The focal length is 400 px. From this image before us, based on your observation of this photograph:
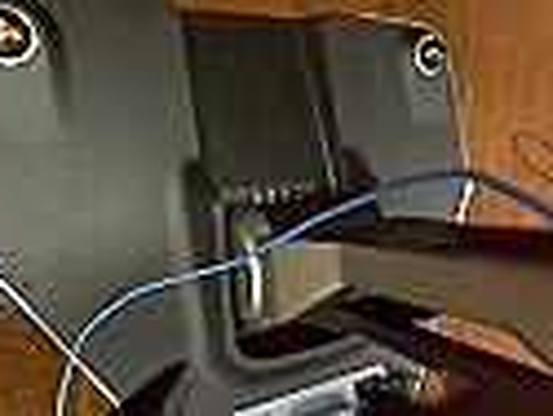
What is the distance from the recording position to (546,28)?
1164mm

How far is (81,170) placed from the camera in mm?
377

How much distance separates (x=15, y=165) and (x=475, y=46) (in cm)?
107.6

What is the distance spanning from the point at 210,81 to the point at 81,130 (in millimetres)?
166

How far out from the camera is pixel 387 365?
0.518 m

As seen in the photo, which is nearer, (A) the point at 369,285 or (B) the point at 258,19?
(A) the point at 369,285

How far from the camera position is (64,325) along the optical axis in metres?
0.357

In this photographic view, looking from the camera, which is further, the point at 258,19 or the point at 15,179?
the point at 258,19

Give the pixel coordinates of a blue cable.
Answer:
[325, 219]

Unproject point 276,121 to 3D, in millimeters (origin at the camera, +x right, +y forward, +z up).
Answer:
(-1, 511, 110)

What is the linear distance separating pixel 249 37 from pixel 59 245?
0.344 metres

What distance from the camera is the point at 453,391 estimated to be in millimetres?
214

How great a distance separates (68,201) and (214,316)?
180 mm

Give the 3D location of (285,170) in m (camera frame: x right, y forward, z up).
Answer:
(0.010, 0.506, 0.047)

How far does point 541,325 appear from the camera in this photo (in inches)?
6.82

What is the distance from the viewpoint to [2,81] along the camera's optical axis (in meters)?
0.353

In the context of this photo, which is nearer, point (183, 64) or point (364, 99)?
point (183, 64)

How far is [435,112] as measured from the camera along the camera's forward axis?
601 millimetres
